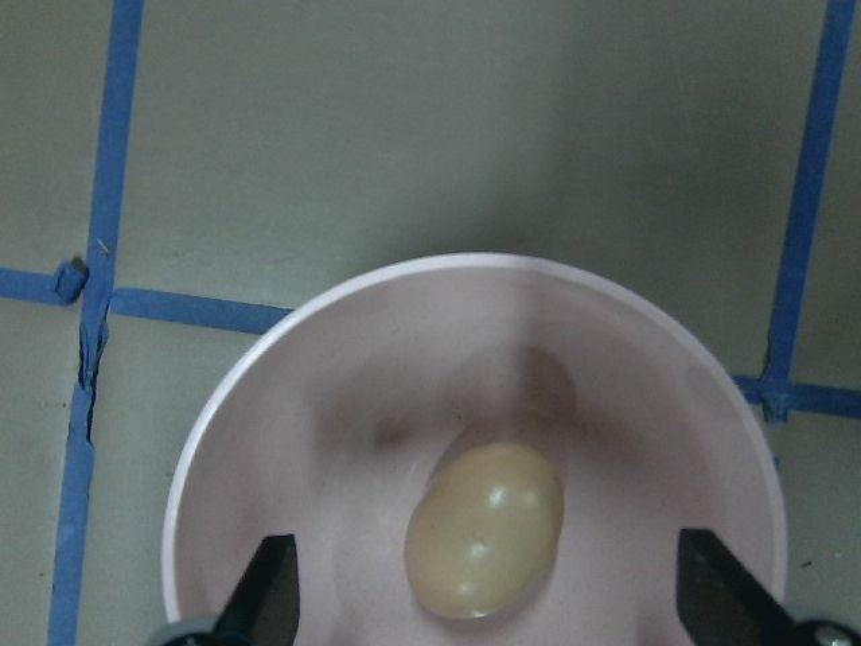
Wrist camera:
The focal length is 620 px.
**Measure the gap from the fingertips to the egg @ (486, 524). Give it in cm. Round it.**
2 centimeters

